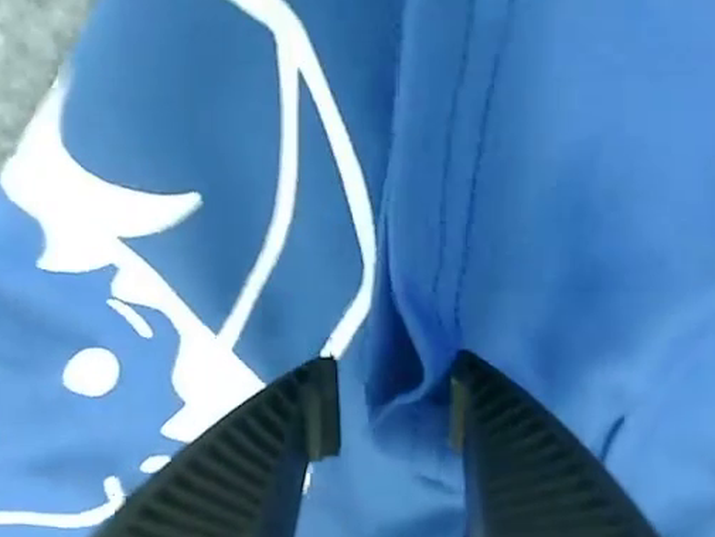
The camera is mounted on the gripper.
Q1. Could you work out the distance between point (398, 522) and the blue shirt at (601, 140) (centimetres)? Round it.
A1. Approximately 9 cm.

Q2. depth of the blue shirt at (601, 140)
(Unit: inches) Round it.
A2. Approximately 4 in.

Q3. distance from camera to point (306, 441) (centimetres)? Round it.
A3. 12 cm, roughly.

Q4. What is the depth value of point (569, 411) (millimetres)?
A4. Approximately 129 mm.

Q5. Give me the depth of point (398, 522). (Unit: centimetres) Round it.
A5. 14 cm from the camera.

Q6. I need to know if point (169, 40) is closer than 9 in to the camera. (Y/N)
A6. Y

